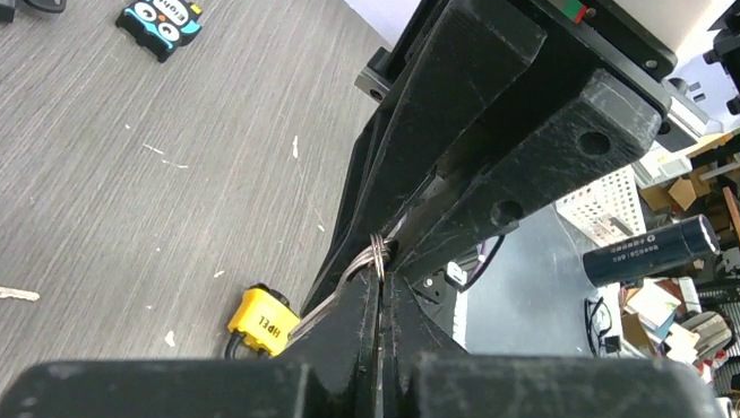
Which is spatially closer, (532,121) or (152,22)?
(532,121)

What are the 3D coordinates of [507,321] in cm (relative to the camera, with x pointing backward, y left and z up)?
(-66.0, -18.8, -15.4)

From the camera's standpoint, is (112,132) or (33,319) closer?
(33,319)

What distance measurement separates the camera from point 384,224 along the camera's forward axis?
15.1cm

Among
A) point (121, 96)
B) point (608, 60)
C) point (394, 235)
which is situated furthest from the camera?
point (121, 96)

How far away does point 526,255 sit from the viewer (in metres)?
0.766

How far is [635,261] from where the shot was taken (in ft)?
2.738

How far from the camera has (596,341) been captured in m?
0.806

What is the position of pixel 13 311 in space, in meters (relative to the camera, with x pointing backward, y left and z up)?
(-0.301, 0.217, -0.062)

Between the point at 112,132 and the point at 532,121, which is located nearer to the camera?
the point at 532,121

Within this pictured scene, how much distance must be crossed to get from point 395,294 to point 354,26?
2.041 ft

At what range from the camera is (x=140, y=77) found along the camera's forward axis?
1.380 ft

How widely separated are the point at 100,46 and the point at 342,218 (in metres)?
0.332

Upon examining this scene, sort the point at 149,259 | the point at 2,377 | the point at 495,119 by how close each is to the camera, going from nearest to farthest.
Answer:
the point at 495,119 < the point at 2,377 < the point at 149,259

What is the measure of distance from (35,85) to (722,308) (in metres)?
4.127

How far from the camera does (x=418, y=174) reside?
14.1cm

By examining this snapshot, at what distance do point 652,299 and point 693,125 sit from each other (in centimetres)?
278.7

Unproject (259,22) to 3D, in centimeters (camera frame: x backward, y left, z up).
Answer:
(-54.8, 12.2, 20.7)

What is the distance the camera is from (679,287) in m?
2.863

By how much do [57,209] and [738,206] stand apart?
352.0 cm

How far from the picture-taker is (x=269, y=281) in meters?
0.433

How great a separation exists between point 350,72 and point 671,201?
352.8cm

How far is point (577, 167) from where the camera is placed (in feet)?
0.400
